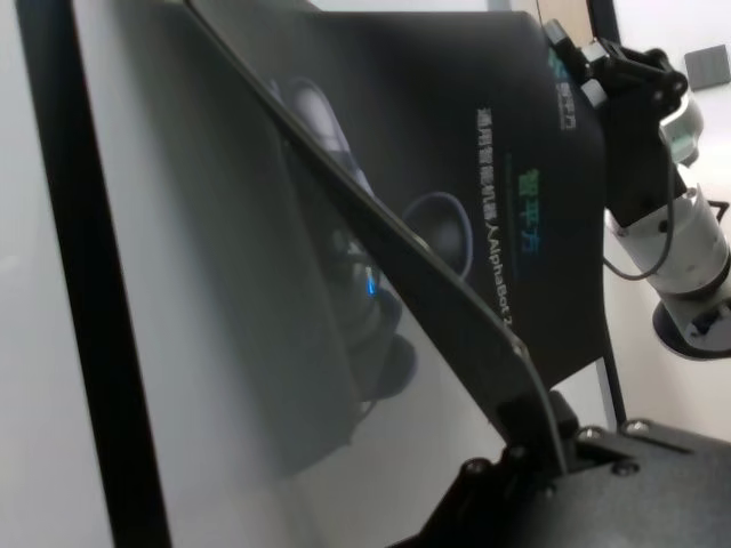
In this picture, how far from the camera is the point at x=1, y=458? around 147 millimeters
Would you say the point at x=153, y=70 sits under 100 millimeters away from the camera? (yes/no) no
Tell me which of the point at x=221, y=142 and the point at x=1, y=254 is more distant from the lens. the point at x=221, y=142
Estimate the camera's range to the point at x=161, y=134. around 181 millimeters
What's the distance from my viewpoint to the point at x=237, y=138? around 207 millimeters
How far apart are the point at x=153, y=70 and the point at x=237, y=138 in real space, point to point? around 35 millimeters
